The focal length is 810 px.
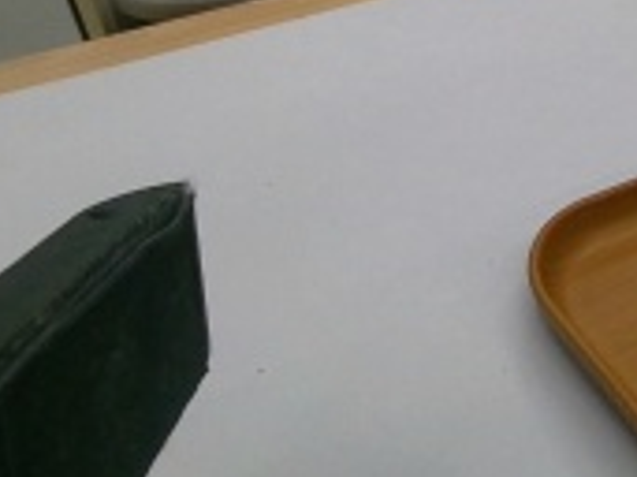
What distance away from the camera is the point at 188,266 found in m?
0.09

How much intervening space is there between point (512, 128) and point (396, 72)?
0.07 metres

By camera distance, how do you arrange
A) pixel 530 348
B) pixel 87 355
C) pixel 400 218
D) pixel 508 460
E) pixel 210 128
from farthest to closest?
pixel 210 128 → pixel 400 218 → pixel 530 348 → pixel 508 460 → pixel 87 355

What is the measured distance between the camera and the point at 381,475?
19.2 centimetres

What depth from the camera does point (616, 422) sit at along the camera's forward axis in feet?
0.61

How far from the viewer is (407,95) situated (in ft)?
1.08

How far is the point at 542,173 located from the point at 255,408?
0.12 metres

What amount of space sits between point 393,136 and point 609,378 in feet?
0.49

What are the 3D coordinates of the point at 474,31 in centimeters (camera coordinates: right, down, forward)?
(7.2, -9.6, 36.4)

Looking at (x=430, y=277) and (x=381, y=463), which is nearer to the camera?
(x=381, y=463)

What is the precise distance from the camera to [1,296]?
2.99 inches

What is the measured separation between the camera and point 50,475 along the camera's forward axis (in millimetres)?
72

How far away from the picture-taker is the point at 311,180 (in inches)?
11.54

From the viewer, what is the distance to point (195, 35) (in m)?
0.46

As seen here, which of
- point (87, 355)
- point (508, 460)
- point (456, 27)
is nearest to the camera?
point (87, 355)

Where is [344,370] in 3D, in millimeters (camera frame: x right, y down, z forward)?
(8, 34, 219)

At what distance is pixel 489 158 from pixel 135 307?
0.22 meters

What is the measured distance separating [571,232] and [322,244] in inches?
3.14

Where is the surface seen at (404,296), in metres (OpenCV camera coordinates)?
(0.025, 0.017, 0.236)

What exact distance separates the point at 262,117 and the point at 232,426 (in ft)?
0.51

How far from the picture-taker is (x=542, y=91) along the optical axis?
1.020 ft

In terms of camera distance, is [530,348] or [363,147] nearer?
[530,348]

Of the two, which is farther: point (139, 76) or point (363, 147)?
point (139, 76)
